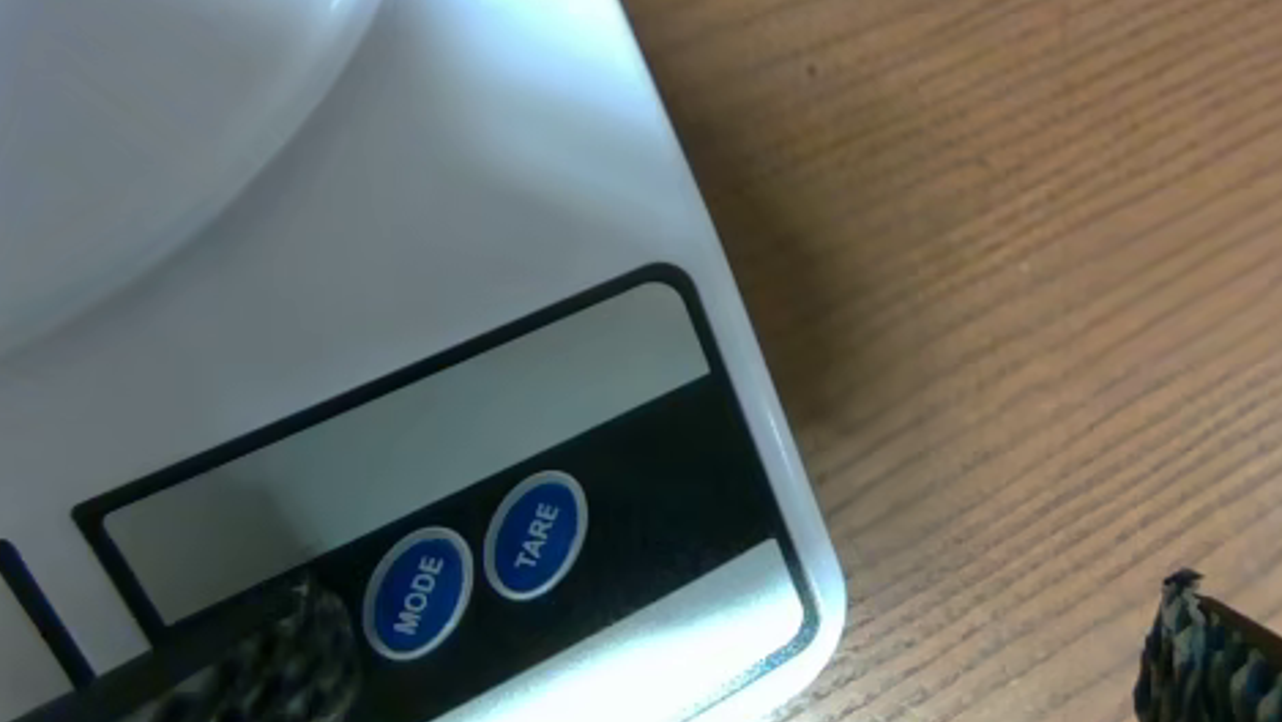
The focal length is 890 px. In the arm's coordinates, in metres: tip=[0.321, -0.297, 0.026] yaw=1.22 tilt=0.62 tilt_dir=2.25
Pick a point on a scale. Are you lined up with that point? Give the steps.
Scale: pixel (310, 318)
Going straight down, the gripper lands at: (695, 607)
Offset right in the image ≈ -0.043 m
Offset up in the image ≈ 0.034 m
Image right, in the arm's axes = (cos(yaw), sin(yaw)) = (cos(1.22), sin(1.22)) = (0.344, 0.939)
Image up, in the arm's axes = (-sin(yaw), cos(yaw)) = (-0.939, 0.344)
Move = offset right · image right + offset up · image up = -0.043 · (0.344, 0.939) + 0.034 · (-0.939, 0.344) = (-0.047, -0.029) m
Goal = tip + move = (0.321, -0.297) + (-0.047, -0.029) = (0.274, -0.326) m
Distance to move = √((-0.047)² + (-0.029)²) = 0.055 m
Lined up (within 0.02 m)? 0.055 ≥ 0.02, so no
